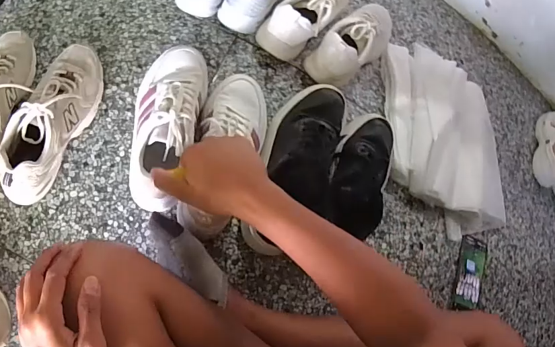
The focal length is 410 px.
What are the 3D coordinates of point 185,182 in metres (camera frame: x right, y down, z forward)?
(-0.106, 0.010, 0.471)

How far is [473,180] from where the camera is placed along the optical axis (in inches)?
30.53

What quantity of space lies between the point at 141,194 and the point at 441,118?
1.894 feet

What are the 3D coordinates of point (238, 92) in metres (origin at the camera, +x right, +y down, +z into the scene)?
(-0.058, -0.129, 0.640)

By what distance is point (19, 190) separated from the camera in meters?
0.47

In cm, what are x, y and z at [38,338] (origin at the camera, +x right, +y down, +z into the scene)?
(-20.6, 13.6, 29.2)

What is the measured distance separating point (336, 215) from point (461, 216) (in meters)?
0.38

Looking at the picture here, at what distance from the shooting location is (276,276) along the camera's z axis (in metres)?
0.63

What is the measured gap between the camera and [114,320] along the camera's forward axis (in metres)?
0.34

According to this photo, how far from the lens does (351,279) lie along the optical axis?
416 millimetres

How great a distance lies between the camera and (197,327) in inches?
16.52

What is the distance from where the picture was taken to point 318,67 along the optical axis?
71.4 centimetres

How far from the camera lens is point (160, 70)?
24.17 inches

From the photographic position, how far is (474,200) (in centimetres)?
76.4
